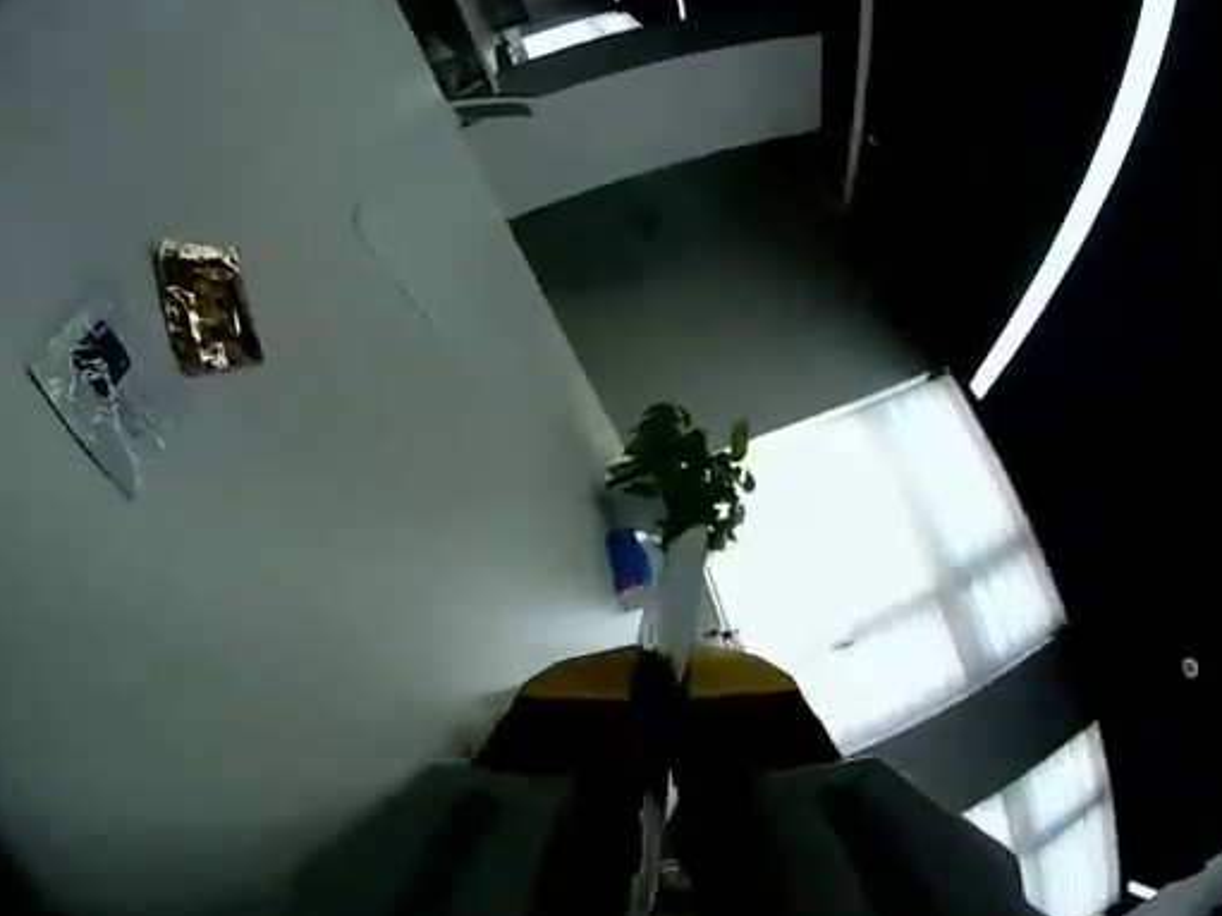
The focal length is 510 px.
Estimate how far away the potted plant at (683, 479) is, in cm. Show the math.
True span ≈ 28.6 cm
Endpoints: (618, 462), (741, 495)
Span in the image = sqrt((741 - 618)^2 + (495 - 462)^2) = 127 px
Distance from the camera = focal length * true span / span in the image = 510 * 28.6 / 127 = 114.9 cm
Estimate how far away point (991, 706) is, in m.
1.90
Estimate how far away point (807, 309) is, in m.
3.07
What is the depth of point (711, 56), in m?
2.36
